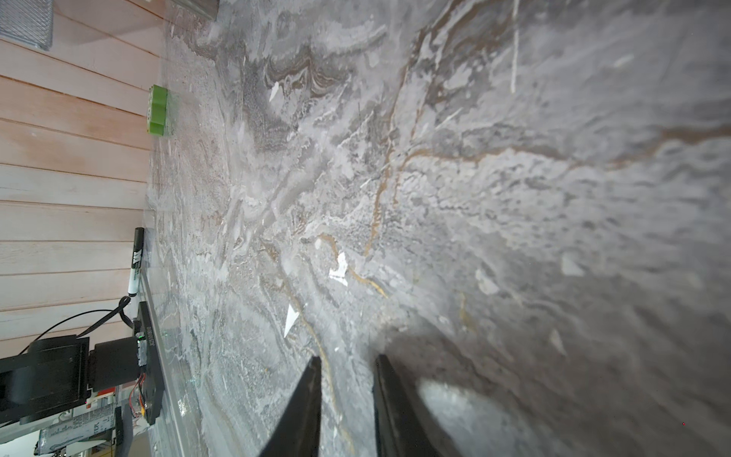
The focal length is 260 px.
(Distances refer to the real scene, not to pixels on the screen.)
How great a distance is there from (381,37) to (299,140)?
63 mm

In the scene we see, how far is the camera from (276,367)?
0.151 metres

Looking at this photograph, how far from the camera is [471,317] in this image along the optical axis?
0.251 ft

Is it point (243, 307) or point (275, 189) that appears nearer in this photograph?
point (275, 189)

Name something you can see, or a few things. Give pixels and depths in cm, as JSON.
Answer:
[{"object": "marker", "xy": [136, 261], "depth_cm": 53.3}]

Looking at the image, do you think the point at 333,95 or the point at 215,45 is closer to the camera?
the point at 333,95

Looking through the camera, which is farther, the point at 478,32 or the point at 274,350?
the point at 274,350

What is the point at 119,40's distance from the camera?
0.497 metres

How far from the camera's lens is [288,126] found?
0.497 ft

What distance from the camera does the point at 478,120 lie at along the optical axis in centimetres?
7.7

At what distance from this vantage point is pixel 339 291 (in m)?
0.116

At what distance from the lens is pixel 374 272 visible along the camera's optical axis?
10.3cm

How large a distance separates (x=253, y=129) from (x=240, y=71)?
0.058 meters

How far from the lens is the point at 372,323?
0.337 feet

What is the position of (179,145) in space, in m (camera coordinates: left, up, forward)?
(0.225, 0.098, 0.336)

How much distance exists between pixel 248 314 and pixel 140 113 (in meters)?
0.604

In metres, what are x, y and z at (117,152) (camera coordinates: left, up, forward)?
(0.504, 0.147, 0.552)

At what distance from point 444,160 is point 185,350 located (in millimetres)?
327
